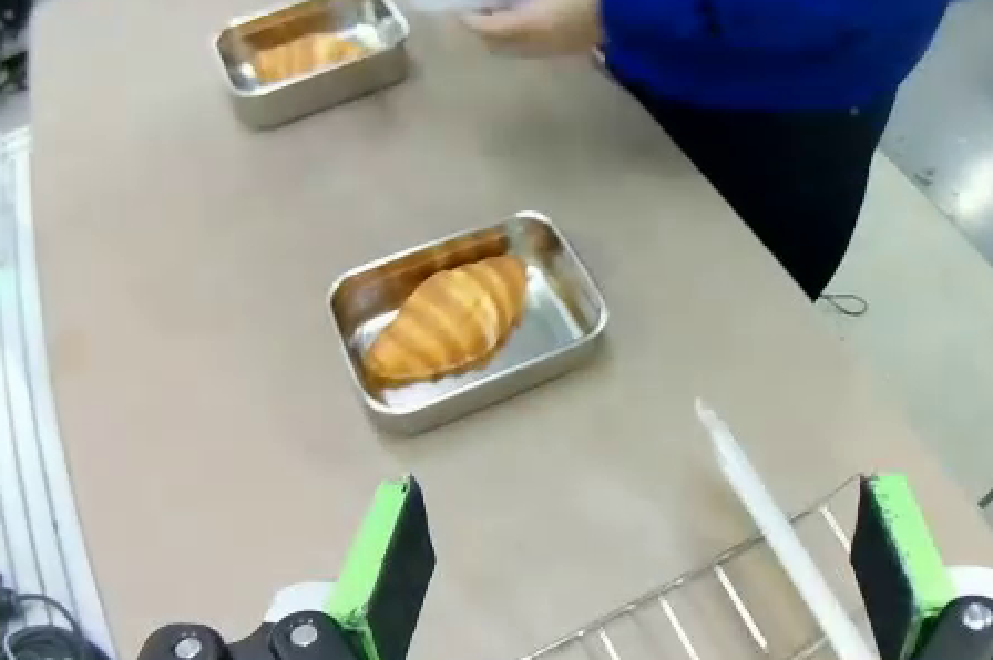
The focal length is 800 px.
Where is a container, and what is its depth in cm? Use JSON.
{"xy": [559, 328], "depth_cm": 61.9}
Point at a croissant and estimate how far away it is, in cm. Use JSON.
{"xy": [457, 317], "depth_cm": 57.3}
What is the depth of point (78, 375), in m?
0.561
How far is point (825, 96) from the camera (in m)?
0.696
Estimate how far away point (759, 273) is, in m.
0.666
